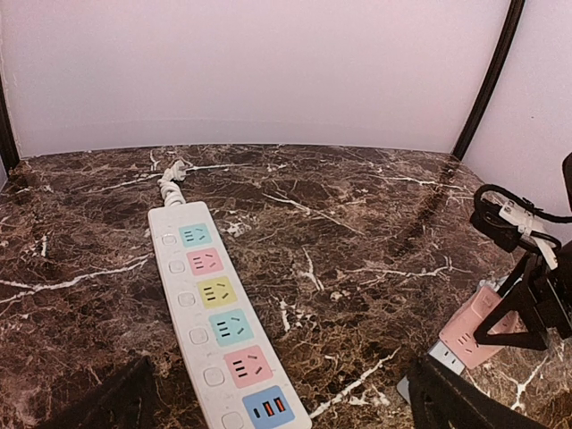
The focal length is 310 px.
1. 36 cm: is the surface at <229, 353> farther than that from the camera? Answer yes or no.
No
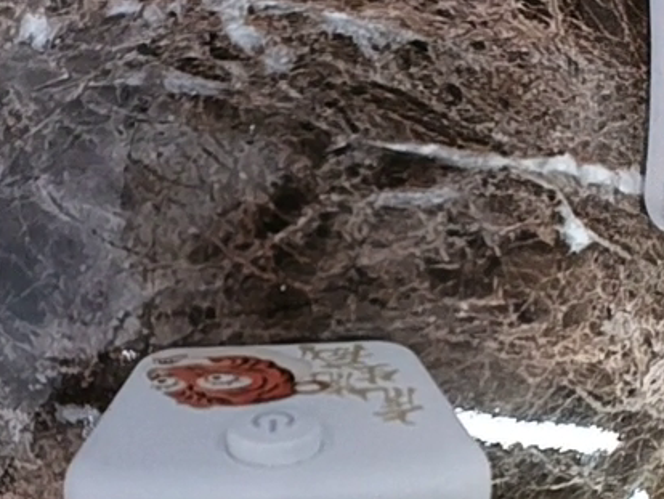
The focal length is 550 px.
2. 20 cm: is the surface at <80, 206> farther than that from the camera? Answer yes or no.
No
